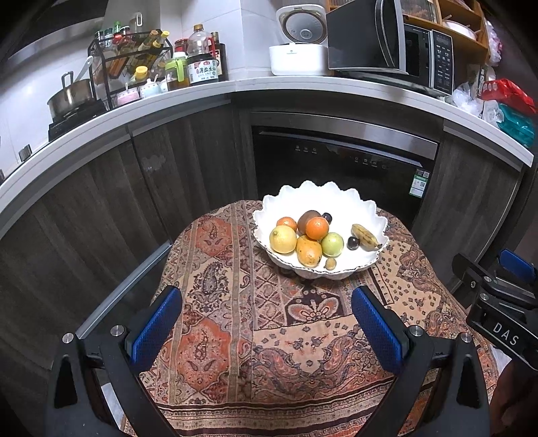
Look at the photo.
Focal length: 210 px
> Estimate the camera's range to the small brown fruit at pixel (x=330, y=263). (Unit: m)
About 0.380 metres.
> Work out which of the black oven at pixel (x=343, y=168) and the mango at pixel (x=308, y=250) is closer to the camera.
The mango.
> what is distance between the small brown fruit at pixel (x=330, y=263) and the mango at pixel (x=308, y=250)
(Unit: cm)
About 5.0 centimetres.
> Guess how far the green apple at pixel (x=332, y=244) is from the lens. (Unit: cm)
About 39.1 centimetres.
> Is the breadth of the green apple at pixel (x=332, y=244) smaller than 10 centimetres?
Yes.
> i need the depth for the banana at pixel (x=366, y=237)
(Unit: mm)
About 388 millimetres.
